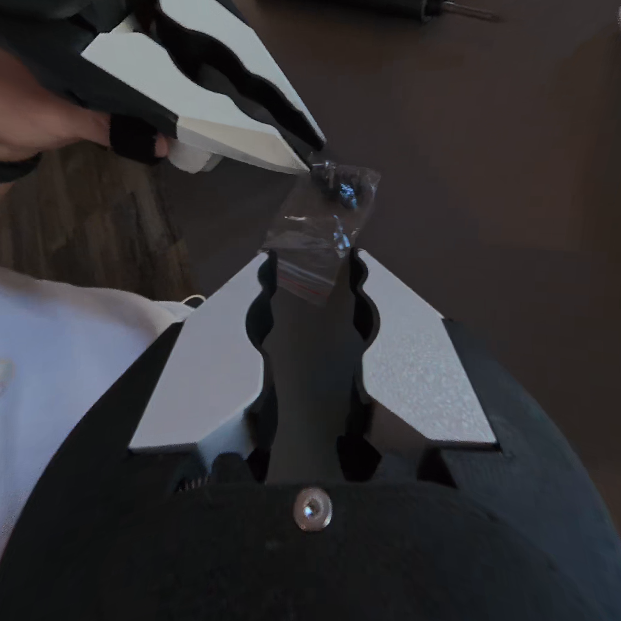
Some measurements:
What is the distance between the camera and the surface at 170,428 in inches?
=> 2.7 inches
What is the distance between the camera and the surface at 21,308 in inches?
=> 7.0 inches
What is the distance between the camera and the surface at 415,47 in inches?
=> 6.4 inches
What is the distance between the camera and the surface at 297,382 in inches?
=> 6.0 inches
What is the distance between the camera and the surface at 218,229 in inches?
=> 7.4 inches
